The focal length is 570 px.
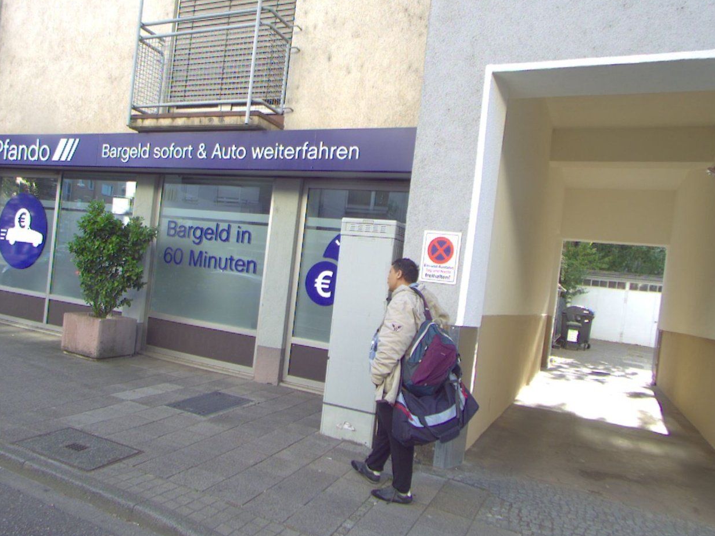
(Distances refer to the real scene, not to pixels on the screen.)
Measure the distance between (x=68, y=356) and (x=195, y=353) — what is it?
161cm

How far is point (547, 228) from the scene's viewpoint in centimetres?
1061

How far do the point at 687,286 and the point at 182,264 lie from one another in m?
8.37

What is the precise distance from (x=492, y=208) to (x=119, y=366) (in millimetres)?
4767

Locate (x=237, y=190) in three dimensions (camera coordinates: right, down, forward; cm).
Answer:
(-190, -118, 893)

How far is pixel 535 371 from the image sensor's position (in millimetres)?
11442

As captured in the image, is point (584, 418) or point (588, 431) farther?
point (584, 418)

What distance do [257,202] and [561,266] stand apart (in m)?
8.00

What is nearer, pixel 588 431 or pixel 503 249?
pixel 503 249

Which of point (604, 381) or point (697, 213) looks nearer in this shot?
point (697, 213)

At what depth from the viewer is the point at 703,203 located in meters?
9.78

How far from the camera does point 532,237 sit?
27.9ft

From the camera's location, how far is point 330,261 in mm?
6713

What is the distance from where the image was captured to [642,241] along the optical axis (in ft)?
44.8

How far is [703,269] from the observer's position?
9.05 meters

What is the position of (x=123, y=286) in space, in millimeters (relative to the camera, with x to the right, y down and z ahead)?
(-3044, 218, 7153)

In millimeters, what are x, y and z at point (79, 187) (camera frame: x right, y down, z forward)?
(-5403, -1524, 10649)

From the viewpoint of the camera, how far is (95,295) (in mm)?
6978

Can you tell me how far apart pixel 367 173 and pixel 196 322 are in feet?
9.92

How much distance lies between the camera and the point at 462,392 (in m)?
3.66

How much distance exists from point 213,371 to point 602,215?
10399 mm

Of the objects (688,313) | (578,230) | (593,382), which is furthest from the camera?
(578,230)

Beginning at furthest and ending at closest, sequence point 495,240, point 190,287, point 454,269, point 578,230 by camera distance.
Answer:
point 578,230, point 190,287, point 495,240, point 454,269
